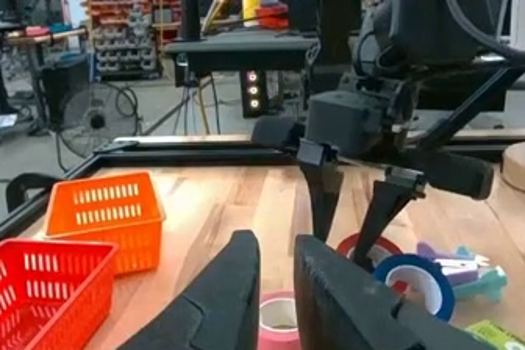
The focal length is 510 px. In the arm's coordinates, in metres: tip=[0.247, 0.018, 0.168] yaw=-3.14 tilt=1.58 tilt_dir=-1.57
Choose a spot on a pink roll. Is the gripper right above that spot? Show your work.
Pink roll: at (278, 349)
Where the gripper would land: below the image
Error right in the image ≈ 0.010 m
Error up in the image ≈ 0.218 m
Image right, in the arm's axes = (cos(yaw), sin(yaw)) = (cos(-3.14), sin(-3.14)) = (-1.000, -0.002)
Image up, in the arm's axes = (-sin(yaw), cos(yaw)) = (0.002, -1.000)
Move = error right × image right + error up × image up = 0.010 × (-1.000, -0.002) + 0.218 × (0.002, -1.000) = (-0.010, -0.218) m
New position = tip + move = (0.247, 0.018) + (-0.010, -0.218) = (0.237, -0.200) m
Length of the move = √((-0.010)² + (-0.218)²) = 0.218 m
Lined up (within 0.02 m)? 0.218 ≥ 0.02, so no
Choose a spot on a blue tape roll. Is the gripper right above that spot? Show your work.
Blue tape roll: at (407, 269)
Where the gripper would land: below the image
Error right in the image ≈ 0.120 m
Error up in the image ≈ 0.265 m
Image right, in the arm's axes = (cos(yaw), sin(yaw)) = (cos(-3.14), sin(-3.14)) = (-1.000, -0.002)
Image up, in the arm's axes = (-sin(yaw), cos(yaw)) = (0.002, -1.000)
Move = error right × image right + error up × image up = 0.120 × (-1.000, -0.002) + 0.265 × (0.002, -1.000) = (-0.119, -0.265) m
New position = tip + move = (0.247, 0.018) + (-0.119, -0.265) = (0.128, -0.247) m
Length of the move = √((-0.119)² + (-0.265)²) = 0.290 m
Lined up (within 0.02 m)? 0.290 ≥ 0.02, so no
